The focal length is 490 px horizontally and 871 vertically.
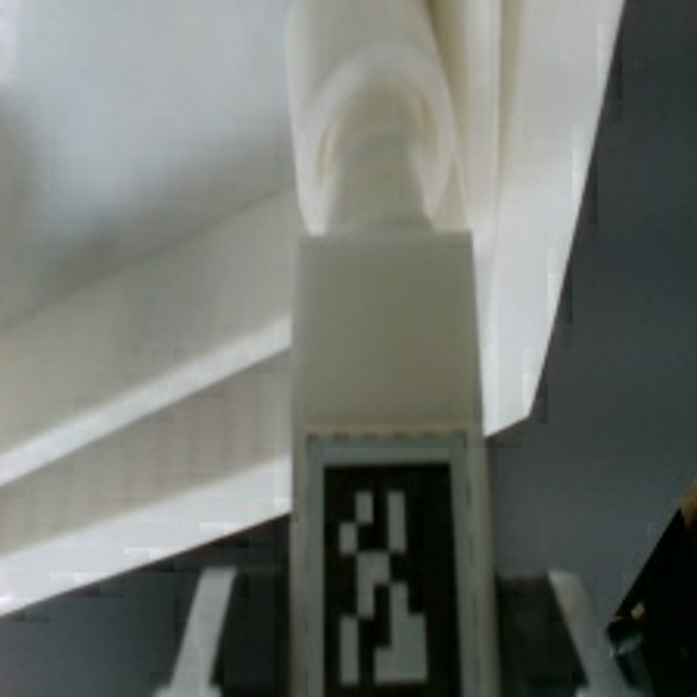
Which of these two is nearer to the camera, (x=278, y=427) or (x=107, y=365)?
(x=107, y=365)

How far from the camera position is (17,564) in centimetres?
15.2

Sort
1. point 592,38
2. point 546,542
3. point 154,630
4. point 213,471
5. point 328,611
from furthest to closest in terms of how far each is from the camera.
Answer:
1. point 546,542
2. point 154,630
3. point 213,471
4. point 592,38
5. point 328,611

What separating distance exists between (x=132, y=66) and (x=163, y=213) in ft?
0.081

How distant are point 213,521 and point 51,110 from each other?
81mm

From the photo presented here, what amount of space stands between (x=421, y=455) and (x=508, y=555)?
24.2cm

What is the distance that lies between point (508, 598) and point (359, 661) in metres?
0.024

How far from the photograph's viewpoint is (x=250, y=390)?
159 millimetres

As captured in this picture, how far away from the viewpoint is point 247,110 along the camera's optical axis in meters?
0.120

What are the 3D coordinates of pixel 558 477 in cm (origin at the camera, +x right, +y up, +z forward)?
(10.7, -3.9, 25.7)

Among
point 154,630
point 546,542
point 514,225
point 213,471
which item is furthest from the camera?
point 546,542

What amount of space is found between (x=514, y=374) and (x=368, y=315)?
3.50 inches

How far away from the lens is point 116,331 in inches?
5.02

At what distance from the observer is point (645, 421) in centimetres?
24.5

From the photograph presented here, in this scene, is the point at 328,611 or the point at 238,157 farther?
the point at 238,157

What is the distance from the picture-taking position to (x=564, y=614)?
0.247 ft

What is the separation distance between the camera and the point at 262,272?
12.4 centimetres

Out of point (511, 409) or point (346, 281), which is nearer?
point (346, 281)

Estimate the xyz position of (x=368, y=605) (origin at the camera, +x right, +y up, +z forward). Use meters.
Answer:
(0.002, -0.021, 0.070)

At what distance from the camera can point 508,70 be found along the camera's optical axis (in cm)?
9.8

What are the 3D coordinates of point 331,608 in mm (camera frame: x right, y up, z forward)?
(-3, -21, 70)

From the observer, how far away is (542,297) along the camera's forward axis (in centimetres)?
13.3

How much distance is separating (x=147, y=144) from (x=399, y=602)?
90 mm
